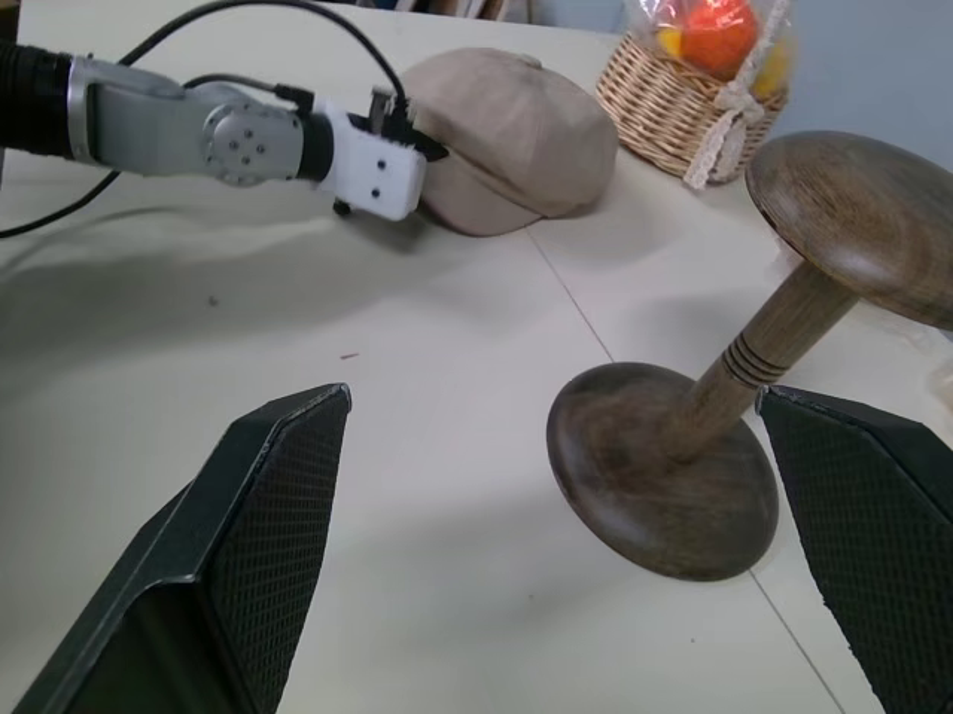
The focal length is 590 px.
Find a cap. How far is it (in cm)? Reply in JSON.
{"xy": [530, 142], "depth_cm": 43.3}
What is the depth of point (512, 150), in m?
0.429
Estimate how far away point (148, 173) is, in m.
0.319
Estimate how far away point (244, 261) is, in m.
0.391
